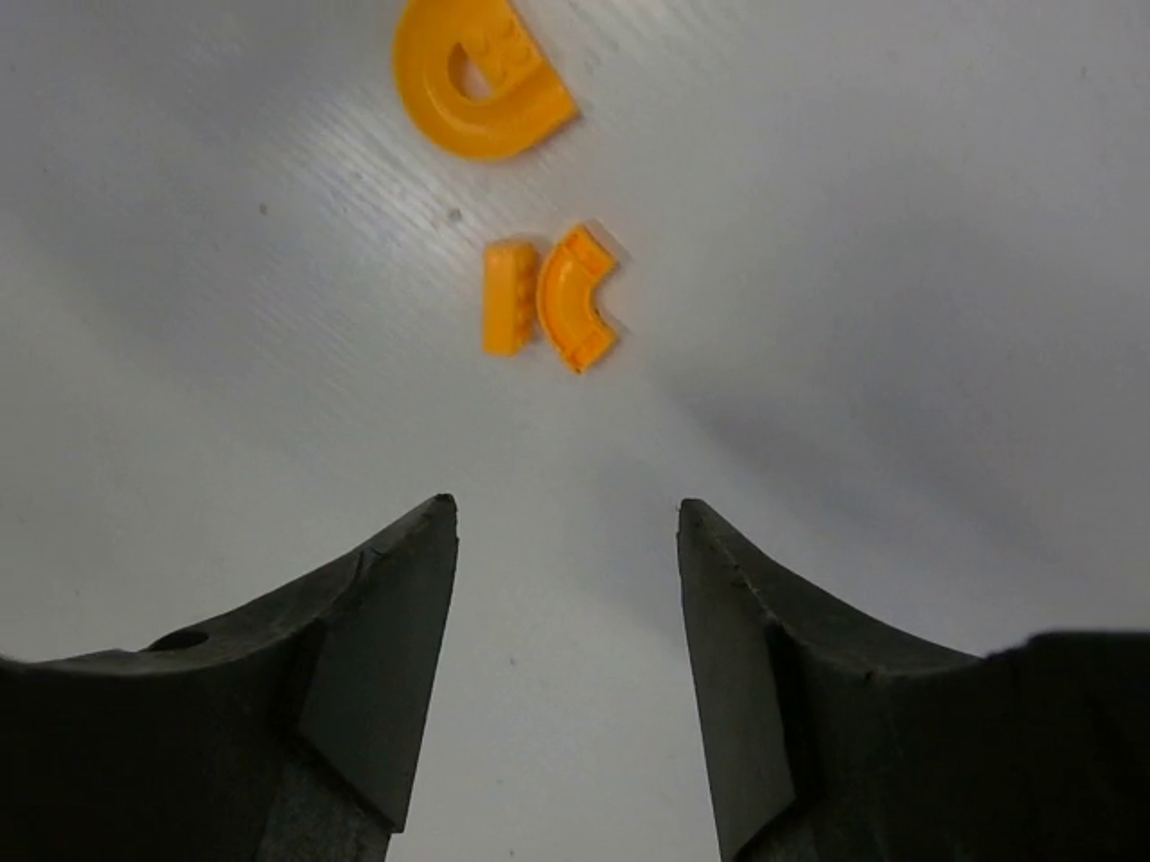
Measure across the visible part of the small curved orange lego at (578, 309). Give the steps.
Actual size ≈ 4.3 cm
Edge pixels: (578, 225), (578, 372)
Size in pixels = 372 − 225 = 147 px
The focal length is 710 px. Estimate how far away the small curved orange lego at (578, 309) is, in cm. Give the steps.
Distance = focal length × actual size / size in pixels = 710 × 4.3 / 147 = 20.8 cm
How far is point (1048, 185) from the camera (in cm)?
18.1
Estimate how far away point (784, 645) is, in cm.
7.5
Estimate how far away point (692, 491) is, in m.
0.233
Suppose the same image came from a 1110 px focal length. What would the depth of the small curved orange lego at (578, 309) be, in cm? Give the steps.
Distance = focal length × actual size / size in pixels = 1110 × 4.3 / 147 = 32.5 cm
